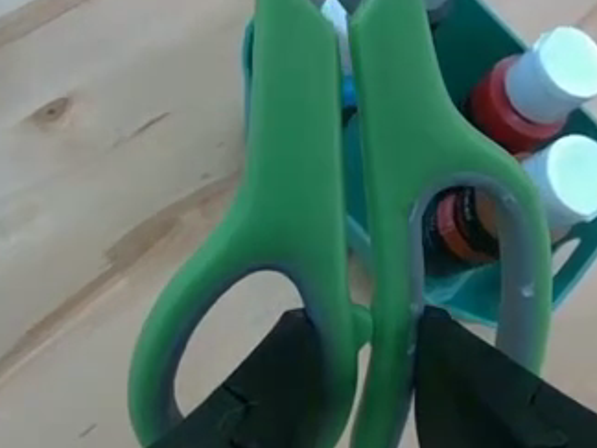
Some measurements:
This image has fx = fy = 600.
What depth does the camera see the spot at pixel (x=150, y=275) at in metres? A rough figure will do. Just the number.
0.24
Judging from the image, how far is the spot at pixel (x=422, y=72) from the spot at pixel (x=503, y=402) in metres? A rough figure will do. Just the number.
0.05
How much distance separates the camera from the spot at pixel (x=422, y=72) in metres? A rough figure will do. Just the number.
0.09
